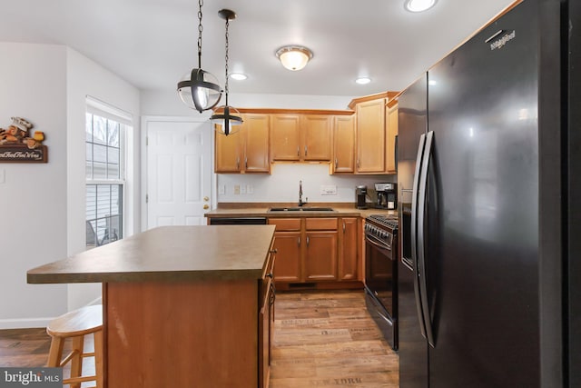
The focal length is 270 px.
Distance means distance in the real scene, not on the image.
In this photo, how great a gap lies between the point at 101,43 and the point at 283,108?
199 centimetres

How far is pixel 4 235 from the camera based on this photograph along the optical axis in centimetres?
231

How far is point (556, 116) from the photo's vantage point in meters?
0.66

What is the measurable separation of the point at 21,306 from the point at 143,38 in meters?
2.54

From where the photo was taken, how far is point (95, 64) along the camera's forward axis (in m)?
2.68

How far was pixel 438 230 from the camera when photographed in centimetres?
108

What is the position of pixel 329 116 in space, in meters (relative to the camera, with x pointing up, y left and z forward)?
(0.99, -0.51, 3.41)

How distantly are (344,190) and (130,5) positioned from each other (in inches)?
116

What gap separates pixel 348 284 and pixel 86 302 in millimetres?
2742

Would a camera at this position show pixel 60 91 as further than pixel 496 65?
Yes

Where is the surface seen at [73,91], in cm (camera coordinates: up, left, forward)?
(93, 197, 243)

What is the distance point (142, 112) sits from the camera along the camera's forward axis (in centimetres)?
349

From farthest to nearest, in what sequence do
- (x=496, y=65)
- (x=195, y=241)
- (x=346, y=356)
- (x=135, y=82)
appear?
(x=135, y=82) → (x=346, y=356) → (x=195, y=241) → (x=496, y=65)

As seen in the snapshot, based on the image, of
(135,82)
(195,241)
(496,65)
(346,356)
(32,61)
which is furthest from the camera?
(135,82)

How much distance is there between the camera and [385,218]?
90.7 inches

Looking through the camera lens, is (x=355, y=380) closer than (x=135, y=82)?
Yes

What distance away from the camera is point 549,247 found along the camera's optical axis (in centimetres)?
67

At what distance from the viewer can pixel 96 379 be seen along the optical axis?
1236mm

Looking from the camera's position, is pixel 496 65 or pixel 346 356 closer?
pixel 496 65

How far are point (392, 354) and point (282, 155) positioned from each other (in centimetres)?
235

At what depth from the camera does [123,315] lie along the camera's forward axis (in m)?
1.00

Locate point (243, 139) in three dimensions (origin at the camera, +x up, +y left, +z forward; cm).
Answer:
(68, 59, 335)

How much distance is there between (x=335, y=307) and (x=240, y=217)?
1.39 metres
